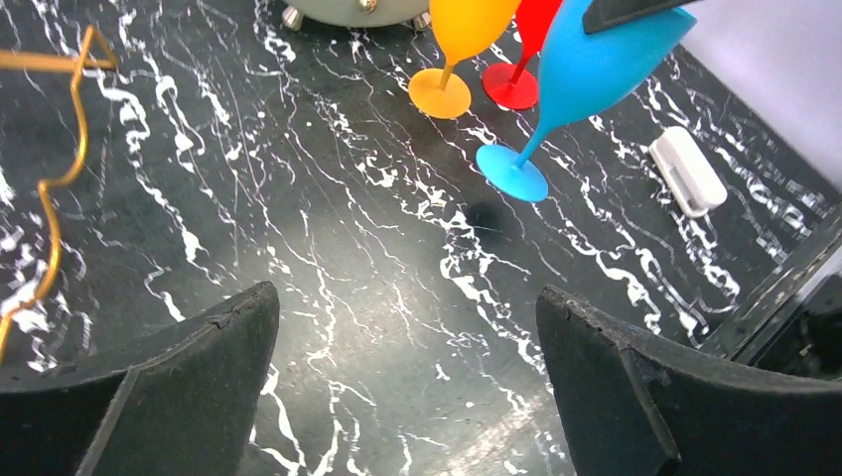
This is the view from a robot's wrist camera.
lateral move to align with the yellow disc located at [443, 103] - right by 4cm
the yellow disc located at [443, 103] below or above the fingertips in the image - above
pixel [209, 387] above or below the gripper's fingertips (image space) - below
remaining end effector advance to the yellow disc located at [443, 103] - 36cm
